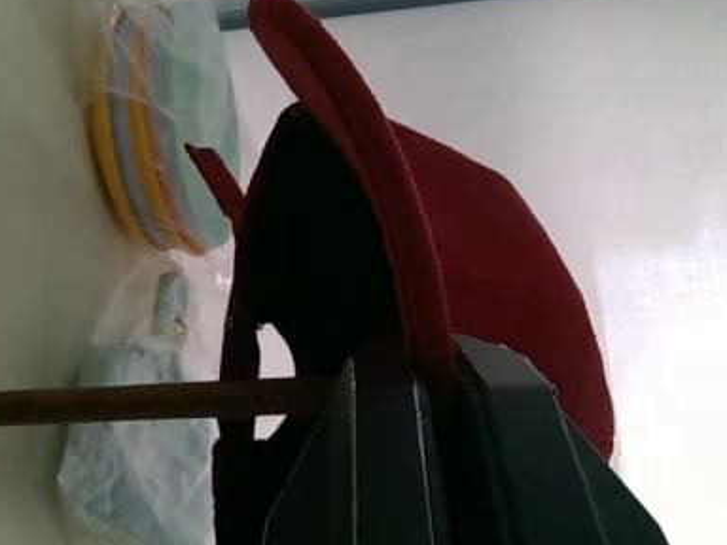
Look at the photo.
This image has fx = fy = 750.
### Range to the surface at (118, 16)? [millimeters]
453

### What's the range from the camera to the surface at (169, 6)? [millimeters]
485

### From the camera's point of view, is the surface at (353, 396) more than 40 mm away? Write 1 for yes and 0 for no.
1

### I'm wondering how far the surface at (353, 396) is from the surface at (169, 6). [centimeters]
46.6

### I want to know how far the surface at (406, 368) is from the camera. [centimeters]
8.3

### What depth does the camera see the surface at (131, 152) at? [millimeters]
450

